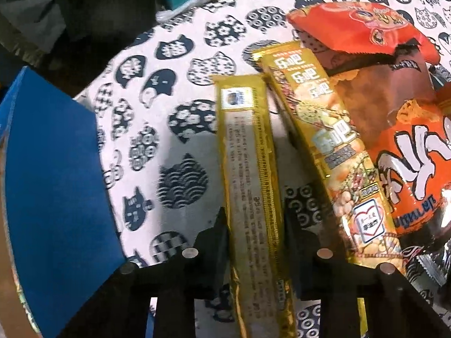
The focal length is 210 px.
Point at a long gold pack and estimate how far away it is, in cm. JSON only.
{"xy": [250, 188], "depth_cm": 11.3}
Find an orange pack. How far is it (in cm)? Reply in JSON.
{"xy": [426, 168], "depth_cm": 9.8}
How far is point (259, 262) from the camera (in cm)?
10.1
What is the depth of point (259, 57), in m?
0.146
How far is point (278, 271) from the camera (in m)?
0.099
